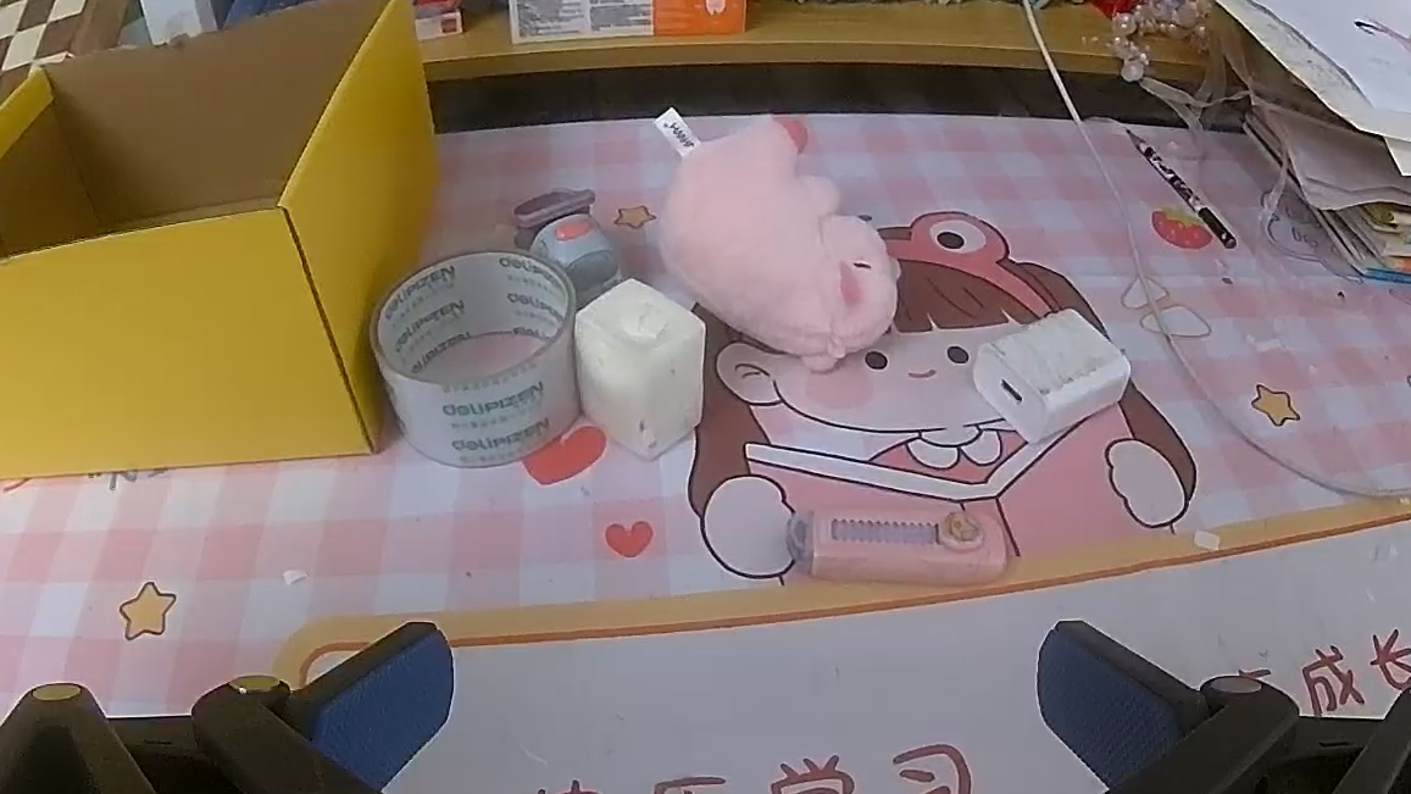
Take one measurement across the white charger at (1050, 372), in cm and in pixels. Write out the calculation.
Real size ~ 4.6 cm
Opposite edges: (1020, 326), (1081, 419)
Apparent size = sqrt((1081 - 1020)**2 + (419 - 326)**2) = 111 px
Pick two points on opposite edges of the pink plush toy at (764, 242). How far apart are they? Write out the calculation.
Real size ~ 10.7 cm
Opposite edges: (694, 149), (851, 356)
Apparent size = sqrt((851 - 694)**2 + (356 - 149)**2) = 260 px
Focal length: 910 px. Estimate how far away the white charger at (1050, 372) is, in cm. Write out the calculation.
Distance = focal length * real size / apparent size = 910 * 4.6 / 111 = 37.7 cm
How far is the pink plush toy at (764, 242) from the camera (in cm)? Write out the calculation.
Distance = focal length * real size / apparent size = 910 * 10.7 / 260 = 37.5 cm
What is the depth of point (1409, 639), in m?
0.284
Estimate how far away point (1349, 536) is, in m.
0.320
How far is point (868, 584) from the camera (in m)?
0.308
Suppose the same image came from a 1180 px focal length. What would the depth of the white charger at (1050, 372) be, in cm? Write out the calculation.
Distance = focal length * real size / apparent size = 1180 * 4.6 / 111 = 48.9 cm
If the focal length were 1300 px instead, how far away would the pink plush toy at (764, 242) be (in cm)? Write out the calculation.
Distance = focal length * real size / apparent size = 1300 * 10.7 / 260 = 53.5 cm
